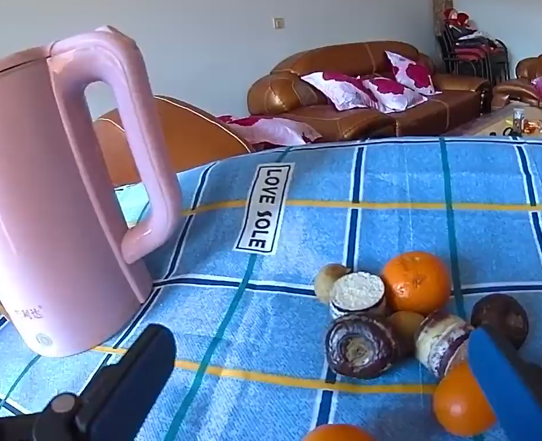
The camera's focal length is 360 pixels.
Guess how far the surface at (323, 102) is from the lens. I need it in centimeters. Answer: About 219.9 centimeters
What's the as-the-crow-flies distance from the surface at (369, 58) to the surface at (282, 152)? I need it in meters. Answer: About 2.725 meters
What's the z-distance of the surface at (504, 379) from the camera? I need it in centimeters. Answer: About 6.8 centimeters
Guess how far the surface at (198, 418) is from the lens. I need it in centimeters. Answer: About 17.0 centimeters
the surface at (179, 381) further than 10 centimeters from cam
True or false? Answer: True
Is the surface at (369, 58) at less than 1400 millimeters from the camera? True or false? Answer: False
